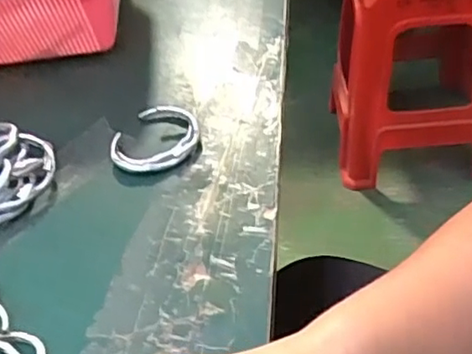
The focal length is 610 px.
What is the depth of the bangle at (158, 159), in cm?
45.8
